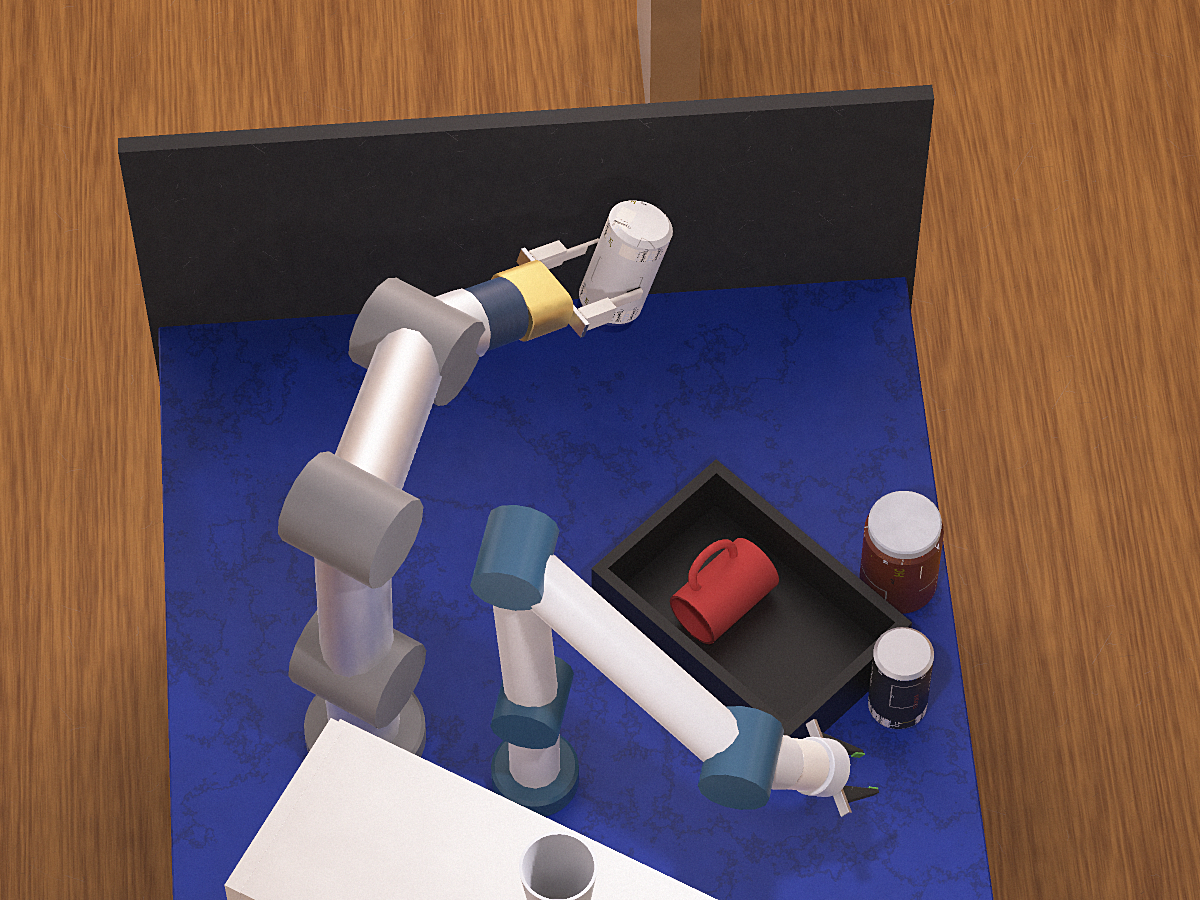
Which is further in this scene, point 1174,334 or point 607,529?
point 1174,334

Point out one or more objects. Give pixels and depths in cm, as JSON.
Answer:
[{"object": "mug", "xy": [723, 588], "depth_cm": 453.1}, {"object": "jar", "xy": [902, 550], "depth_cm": 448.0}]

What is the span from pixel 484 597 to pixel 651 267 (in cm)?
58.6

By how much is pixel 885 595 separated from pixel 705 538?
22.4cm

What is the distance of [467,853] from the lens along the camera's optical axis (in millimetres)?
3858

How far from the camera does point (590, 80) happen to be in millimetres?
5851

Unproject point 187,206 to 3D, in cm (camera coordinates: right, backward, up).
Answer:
(-46.4, -459.4, 27.4)

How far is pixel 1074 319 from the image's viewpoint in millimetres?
5635

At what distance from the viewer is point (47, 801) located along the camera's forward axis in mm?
5256

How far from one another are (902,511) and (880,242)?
40.4 cm

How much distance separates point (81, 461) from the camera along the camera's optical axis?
18.118 feet

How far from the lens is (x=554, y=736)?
169.29 inches

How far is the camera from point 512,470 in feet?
15.400

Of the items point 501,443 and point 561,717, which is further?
point 501,443

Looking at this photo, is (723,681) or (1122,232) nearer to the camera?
(723,681)

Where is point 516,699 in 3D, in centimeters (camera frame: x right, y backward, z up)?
(-8.7, -427.5, -26.1)

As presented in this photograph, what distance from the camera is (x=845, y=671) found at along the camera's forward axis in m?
4.471

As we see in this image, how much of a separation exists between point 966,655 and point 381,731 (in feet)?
3.852
